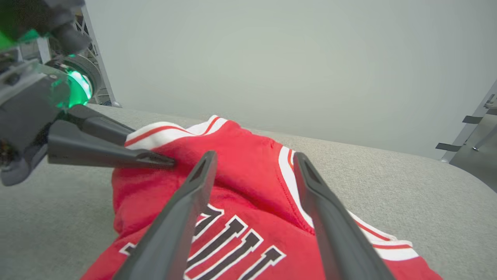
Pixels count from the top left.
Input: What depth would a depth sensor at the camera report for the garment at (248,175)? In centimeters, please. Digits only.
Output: 16.7
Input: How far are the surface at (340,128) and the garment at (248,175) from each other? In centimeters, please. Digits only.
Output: 51.7
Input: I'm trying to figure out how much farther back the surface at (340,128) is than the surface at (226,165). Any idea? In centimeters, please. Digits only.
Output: 42.1
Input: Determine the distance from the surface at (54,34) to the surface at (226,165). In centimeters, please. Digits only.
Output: 13.7
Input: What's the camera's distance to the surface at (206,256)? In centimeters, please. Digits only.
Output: 12.6
